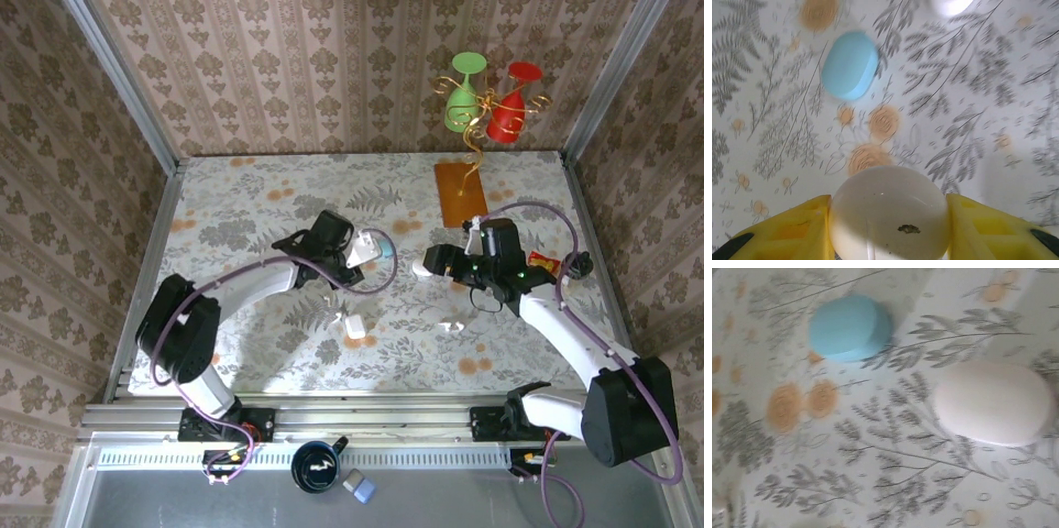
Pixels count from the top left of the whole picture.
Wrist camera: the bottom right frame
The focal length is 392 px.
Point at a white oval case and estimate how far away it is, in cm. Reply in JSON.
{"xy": [993, 402], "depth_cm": 19.2}
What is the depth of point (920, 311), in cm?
25.5
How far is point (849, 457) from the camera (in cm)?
27.4
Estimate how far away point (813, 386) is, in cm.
30.5
